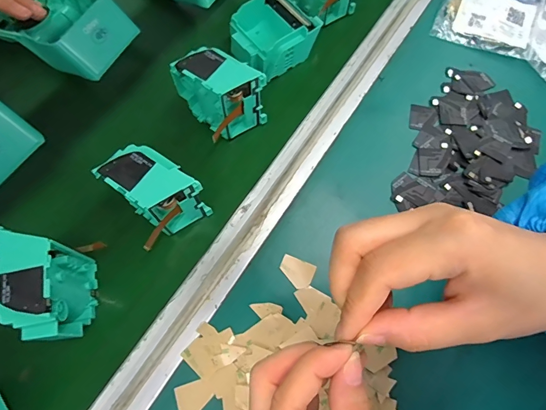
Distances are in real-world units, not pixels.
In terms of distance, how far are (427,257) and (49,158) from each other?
0.381 m

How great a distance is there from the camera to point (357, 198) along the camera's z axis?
0.346 meters

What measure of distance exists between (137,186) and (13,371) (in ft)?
0.596

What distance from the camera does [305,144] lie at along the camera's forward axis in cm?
36.3

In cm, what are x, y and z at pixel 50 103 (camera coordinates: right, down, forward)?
(-23.7, -10.9, 39.9)

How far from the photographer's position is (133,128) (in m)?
0.402

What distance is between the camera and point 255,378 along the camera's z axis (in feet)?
0.609

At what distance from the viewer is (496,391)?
0.927 feet

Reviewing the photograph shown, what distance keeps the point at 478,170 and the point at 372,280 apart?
247mm

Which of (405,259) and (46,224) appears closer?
(405,259)

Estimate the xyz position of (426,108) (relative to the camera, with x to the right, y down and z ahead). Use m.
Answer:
(0.159, -0.099, 0.379)

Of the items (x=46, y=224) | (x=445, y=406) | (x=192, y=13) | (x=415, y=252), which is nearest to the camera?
(x=415, y=252)

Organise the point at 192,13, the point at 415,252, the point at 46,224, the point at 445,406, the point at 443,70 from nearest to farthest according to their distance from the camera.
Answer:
the point at 415,252 < the point at 445,406 < the point at 46,224 < the point at 443,70 < the point at 192,13

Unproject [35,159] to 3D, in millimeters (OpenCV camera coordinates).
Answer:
(-242, -47, 384)

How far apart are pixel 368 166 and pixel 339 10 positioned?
194 mm

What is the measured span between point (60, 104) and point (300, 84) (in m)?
0.261

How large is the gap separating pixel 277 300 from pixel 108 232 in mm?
174

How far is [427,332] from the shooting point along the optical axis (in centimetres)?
16.5

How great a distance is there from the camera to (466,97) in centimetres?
38.0

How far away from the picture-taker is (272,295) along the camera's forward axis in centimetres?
31.5

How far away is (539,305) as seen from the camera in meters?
0.159

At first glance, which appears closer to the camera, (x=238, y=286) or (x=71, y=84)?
(x=238, y=286)

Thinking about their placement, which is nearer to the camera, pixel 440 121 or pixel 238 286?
pixel 238 286
